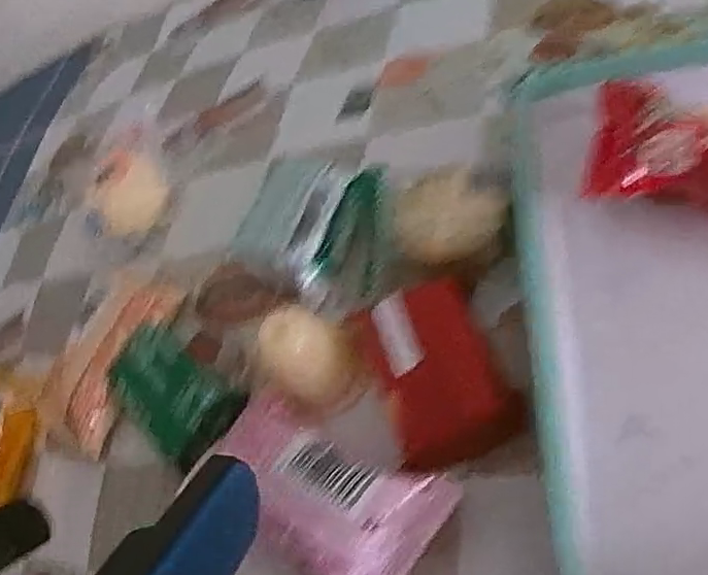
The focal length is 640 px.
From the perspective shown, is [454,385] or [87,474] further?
[87,474]

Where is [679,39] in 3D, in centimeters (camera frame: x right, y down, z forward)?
(16.5, -13.2, 28.3)

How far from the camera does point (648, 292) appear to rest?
224 millimetres

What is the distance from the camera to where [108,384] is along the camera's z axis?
0.32m

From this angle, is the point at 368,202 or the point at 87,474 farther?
the point at 87,474

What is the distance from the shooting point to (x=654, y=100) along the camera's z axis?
219mm

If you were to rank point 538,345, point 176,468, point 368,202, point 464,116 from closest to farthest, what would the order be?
point 538,345, point 176,468, point 368,202, point 464,116

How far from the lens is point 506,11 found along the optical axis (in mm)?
353

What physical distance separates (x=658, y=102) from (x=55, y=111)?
59.2cm

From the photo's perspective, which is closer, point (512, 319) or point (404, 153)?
point (512, 319)

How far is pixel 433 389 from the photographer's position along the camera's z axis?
0.22 metres

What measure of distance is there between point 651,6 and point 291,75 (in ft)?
0.78

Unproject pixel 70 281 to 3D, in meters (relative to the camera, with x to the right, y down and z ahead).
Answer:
(-0.203, -0.003, 0.419)

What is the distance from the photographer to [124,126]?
49.7 cm

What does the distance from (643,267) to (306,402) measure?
0.15 meters

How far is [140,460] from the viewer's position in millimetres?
308

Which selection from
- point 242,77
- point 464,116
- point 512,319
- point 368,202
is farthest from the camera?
point 242,77

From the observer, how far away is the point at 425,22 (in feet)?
1.25

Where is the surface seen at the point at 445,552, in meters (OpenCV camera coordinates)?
(0.030, 0.097, 0.216)

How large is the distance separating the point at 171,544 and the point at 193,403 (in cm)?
19.4

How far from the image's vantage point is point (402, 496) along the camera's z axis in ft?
0.67

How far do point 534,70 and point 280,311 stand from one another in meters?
0.19

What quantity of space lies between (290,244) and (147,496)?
0.14 metres
